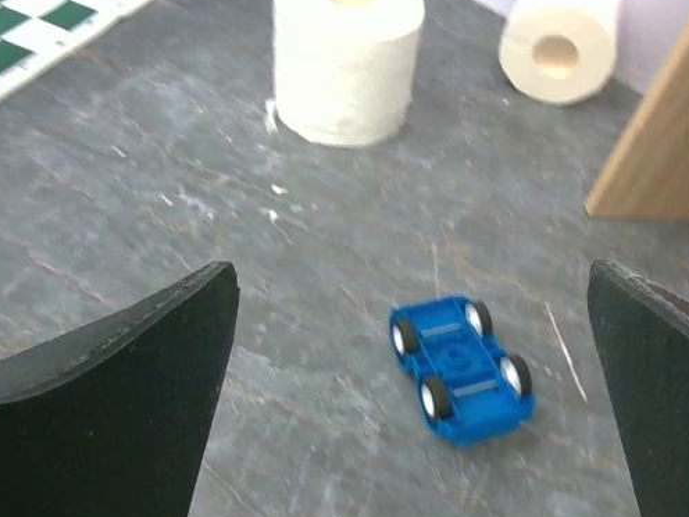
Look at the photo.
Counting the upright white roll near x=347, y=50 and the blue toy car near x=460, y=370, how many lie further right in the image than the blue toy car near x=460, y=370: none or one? none
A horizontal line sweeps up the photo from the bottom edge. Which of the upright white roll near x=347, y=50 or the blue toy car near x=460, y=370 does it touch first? the blue toy car
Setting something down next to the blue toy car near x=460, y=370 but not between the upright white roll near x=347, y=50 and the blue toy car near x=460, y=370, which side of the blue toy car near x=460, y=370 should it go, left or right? right
